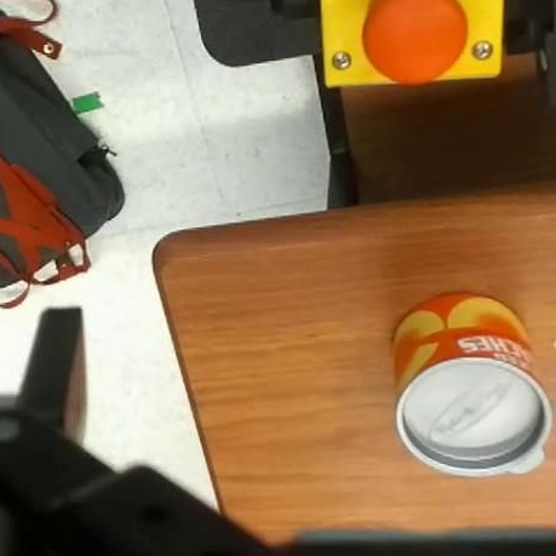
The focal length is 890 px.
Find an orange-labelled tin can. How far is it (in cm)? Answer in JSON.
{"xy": [474, 408], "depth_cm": 40.8}
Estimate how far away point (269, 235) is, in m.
0.46
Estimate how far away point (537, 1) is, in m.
0.40
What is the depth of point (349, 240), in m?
0.44
